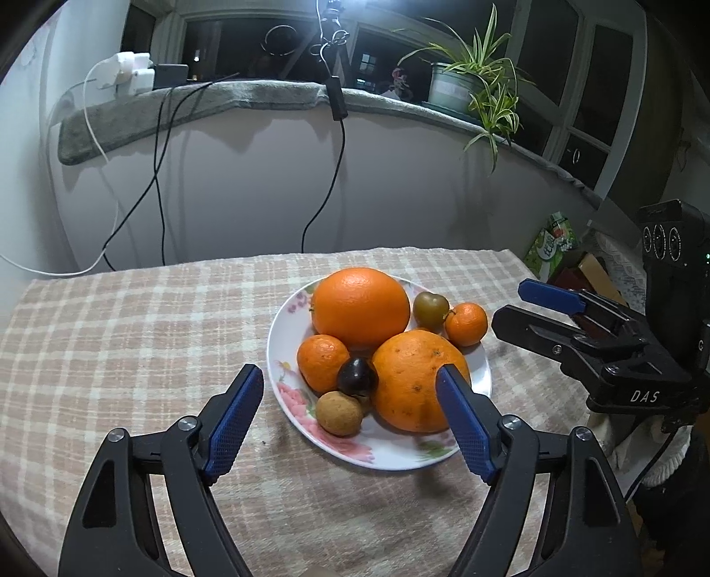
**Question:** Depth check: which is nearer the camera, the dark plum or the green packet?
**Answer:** dark plum

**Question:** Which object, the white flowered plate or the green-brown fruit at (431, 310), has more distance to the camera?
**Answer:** green-brown fruit

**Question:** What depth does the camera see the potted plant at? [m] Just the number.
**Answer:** 0.375

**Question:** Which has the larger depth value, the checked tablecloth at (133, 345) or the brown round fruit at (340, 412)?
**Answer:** checked tablecloth

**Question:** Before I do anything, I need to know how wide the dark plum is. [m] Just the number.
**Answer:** 0.023

